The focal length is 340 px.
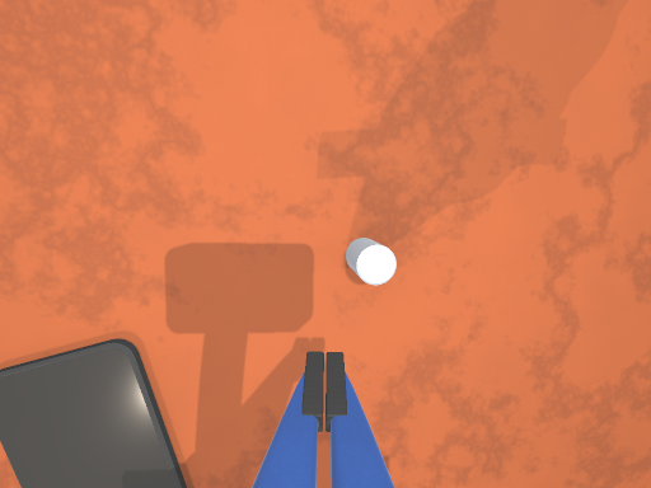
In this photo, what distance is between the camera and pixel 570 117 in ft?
0.63

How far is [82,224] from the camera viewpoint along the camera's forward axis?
0.17 m

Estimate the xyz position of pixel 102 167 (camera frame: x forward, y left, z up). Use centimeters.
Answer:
(16.5, 10.9, 3.8)

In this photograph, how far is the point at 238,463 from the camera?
19.6cm

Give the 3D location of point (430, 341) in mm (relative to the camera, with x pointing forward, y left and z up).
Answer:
(200, -62, -58)

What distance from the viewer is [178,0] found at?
0.523ft

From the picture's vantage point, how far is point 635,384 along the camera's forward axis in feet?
0.73

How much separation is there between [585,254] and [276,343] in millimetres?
192

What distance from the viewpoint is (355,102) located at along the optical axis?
17.6 cm

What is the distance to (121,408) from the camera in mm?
175

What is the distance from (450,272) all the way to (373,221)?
56 millimetres

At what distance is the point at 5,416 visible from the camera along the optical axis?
0.551 ft

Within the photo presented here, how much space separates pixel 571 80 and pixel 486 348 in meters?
0.16

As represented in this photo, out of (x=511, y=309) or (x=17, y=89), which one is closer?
(x=17, y=89)

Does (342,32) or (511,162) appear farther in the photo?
(511,162)

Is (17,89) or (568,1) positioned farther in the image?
(568,1)

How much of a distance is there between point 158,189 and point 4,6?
0.10 m
